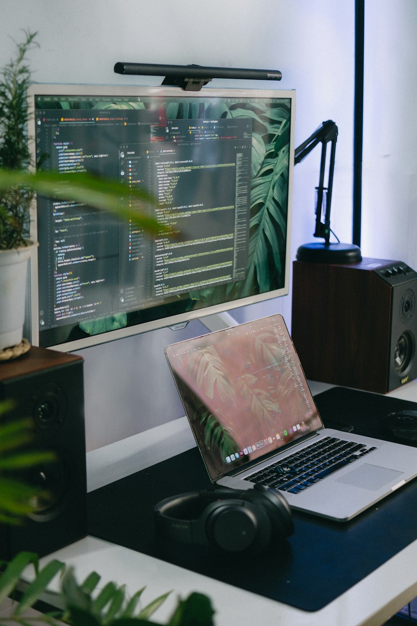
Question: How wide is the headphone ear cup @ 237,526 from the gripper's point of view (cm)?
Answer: 7.0 centimetres

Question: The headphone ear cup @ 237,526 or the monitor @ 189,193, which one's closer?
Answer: The headphone ear cup

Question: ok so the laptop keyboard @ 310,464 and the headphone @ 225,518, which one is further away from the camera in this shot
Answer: The laptop keyboard

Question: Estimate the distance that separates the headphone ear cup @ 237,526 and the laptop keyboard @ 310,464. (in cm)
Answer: 33.0 centimetres

